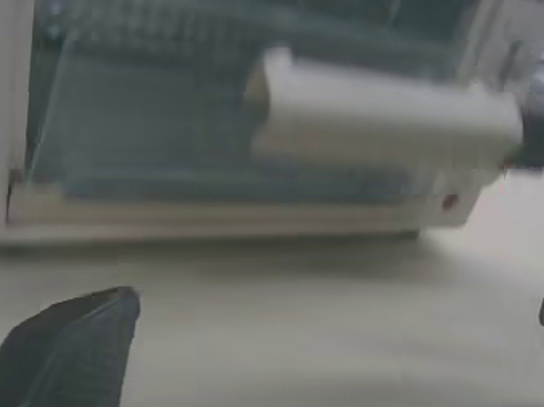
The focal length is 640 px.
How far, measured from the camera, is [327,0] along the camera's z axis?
330mm

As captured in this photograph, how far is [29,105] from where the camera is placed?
0.278m

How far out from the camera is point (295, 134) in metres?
0.238

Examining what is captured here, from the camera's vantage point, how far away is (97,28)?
0.284 metres

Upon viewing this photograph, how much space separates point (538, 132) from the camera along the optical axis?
266mm

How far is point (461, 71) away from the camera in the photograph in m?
0.384

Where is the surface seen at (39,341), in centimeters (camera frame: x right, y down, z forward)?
(-2.7, 1.6, 7.3)

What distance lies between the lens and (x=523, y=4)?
35.5 cm

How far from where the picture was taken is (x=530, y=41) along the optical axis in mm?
360

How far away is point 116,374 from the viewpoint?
0.090 meters
